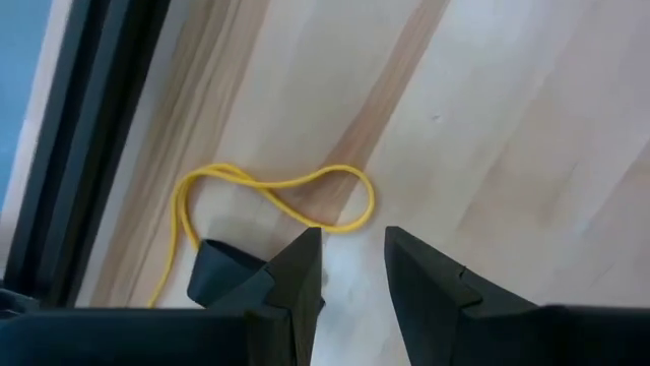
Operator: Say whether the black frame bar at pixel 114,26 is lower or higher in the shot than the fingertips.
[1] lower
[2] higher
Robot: 2
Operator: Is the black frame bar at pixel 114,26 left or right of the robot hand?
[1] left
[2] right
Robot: 1
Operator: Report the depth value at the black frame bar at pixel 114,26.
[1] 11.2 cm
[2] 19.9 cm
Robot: 1
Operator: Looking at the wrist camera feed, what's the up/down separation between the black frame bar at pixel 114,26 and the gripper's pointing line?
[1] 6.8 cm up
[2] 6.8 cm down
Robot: 1
